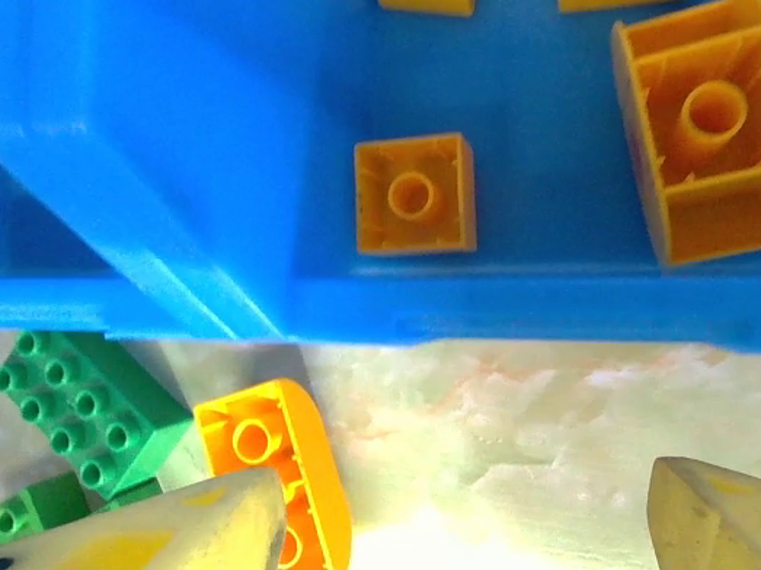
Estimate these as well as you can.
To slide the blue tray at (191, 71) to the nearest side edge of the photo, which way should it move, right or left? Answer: left
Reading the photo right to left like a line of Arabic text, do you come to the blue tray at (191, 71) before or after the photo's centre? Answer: after
